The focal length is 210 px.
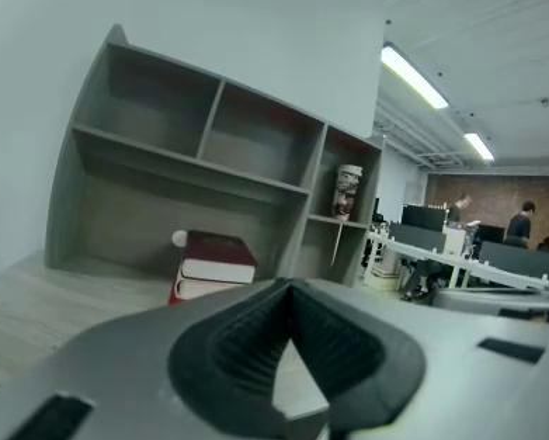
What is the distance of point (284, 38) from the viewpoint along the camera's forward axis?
1.920 ft

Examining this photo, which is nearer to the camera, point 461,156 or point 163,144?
point 163,144

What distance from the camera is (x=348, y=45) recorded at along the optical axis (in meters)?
0.685

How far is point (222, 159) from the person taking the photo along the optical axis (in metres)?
0.604

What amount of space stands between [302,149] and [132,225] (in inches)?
22.23

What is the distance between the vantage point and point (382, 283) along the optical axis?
2703 mm

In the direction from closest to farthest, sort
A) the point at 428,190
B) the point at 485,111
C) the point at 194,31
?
1. the point at 194,31
2. the point at 485,111
3. the point at 428,190

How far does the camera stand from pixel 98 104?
41.8 cm

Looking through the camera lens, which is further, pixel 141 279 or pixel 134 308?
pixel 141 279

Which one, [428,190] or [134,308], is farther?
[428,190]

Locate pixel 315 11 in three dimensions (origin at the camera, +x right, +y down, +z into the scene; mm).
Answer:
(154, -839, 598)

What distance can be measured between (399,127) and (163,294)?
4255 mm

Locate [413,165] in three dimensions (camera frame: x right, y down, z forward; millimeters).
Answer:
(3238, -1176, 4217)

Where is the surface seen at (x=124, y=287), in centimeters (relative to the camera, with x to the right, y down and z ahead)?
(-36.5, 17.7, 47.3)

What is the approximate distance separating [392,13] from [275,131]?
1.952 metres

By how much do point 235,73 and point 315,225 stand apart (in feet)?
1.929

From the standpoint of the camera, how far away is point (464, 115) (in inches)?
92.93

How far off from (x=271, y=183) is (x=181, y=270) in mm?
288

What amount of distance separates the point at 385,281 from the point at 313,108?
276.9cm

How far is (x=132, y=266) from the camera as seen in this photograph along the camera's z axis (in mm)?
575

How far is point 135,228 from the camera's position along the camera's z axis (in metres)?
0.559

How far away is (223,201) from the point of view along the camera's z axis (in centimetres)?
63.4

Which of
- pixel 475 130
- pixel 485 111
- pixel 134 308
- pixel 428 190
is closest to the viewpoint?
pixel 134 308
